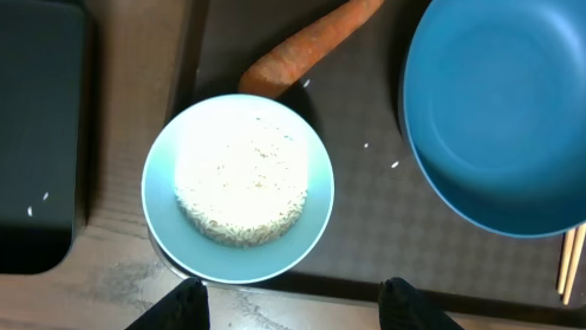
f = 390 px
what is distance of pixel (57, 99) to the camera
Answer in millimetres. around 264 millimetres
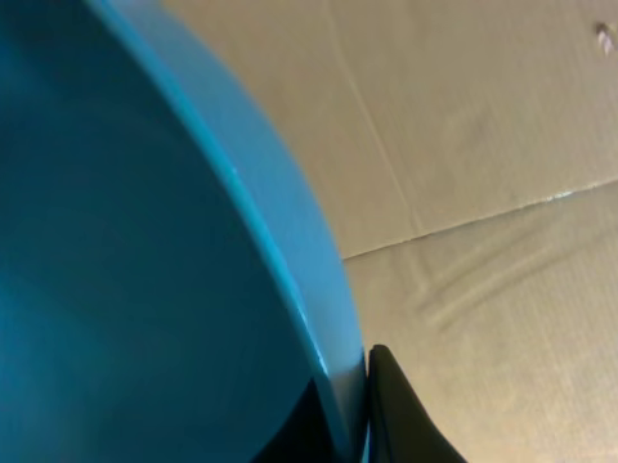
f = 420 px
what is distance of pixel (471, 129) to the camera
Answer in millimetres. around 352 millimetres
